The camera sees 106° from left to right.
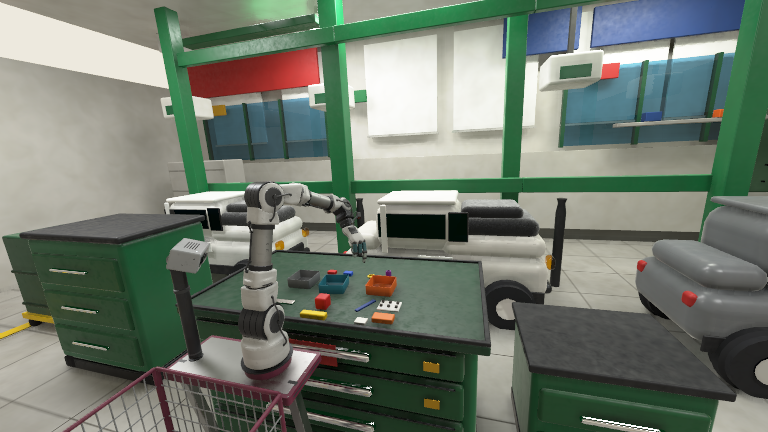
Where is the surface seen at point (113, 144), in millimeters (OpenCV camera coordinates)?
(-4650, -1229, 5064)

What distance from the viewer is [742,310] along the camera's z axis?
1828mm

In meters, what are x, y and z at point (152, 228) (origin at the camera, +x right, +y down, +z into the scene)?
(-1.638, 0.088, 2.084)

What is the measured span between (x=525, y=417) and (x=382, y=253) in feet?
5.81

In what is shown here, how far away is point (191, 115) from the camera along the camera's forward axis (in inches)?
158.20

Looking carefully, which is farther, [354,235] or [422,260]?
[422,260]

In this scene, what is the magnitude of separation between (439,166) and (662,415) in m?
4.22

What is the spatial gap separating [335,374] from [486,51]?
4946mm

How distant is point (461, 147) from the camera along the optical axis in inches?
200.44

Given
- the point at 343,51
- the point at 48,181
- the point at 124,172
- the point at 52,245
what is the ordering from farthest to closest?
1. the point at 124,172
2. the point at 48,181
3. the point at 343,51
4. the point at 52,245

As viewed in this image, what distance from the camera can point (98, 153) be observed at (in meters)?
4.86

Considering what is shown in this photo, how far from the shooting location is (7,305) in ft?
11.46

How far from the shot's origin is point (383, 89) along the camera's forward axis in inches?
200.77

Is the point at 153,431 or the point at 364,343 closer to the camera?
the point at 364,343

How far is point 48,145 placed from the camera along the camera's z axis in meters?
4.28

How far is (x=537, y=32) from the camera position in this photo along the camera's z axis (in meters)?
4.22

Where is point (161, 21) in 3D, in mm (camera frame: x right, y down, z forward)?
(-2789, -2438, 3693)

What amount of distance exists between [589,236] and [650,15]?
311.4cm

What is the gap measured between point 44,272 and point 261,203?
2443 millimetres

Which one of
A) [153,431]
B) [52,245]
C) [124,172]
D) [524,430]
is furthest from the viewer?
[124,172]

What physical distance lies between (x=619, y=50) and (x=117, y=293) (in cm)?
621.8

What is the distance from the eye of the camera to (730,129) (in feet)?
8.36

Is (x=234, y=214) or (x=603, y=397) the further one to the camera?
(x=234, y=214)
